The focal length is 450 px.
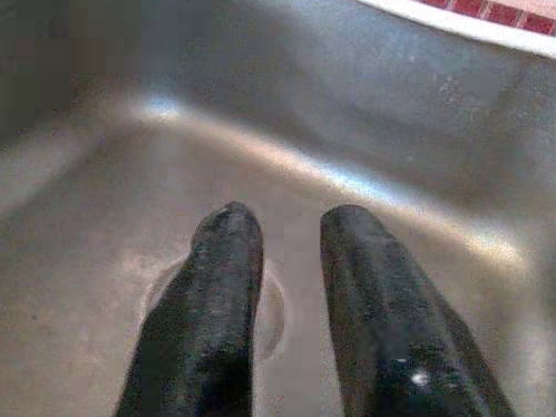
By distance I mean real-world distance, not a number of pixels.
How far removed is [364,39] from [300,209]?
0.127 metres

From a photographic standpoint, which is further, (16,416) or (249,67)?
(249,67)

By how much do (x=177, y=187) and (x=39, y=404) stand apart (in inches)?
6.63

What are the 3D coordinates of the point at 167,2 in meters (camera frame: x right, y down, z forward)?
(-0.080, -0.149, 0.312)

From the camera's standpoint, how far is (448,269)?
0.317m

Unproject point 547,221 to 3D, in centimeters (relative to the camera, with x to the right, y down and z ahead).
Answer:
(16.2, 0.7, 28.0)

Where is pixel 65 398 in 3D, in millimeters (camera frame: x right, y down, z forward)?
(-113, 101, 233)

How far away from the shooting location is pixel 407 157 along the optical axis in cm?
31.6

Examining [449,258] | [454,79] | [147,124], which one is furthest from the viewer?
[147,124]

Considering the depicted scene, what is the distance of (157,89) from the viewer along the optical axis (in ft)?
1.177

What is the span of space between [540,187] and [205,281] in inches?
10.59

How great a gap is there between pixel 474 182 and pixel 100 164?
0.270 meters

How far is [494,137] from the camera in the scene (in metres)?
0.280

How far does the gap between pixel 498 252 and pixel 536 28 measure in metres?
0.141

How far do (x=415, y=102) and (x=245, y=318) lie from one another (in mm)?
254

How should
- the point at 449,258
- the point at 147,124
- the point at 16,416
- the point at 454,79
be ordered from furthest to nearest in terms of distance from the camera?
the point at 147,124, the point at 449,258, the point at 454,79, the point at 16,416

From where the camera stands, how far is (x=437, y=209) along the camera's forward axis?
32.6 cm

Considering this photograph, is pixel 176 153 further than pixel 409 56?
Yes

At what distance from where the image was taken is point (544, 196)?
277 millimetres

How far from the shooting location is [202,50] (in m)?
0.329

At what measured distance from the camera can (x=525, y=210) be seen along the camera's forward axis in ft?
0.949

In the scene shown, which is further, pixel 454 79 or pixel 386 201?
pixel 386 201

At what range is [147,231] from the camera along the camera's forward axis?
30.9 cm
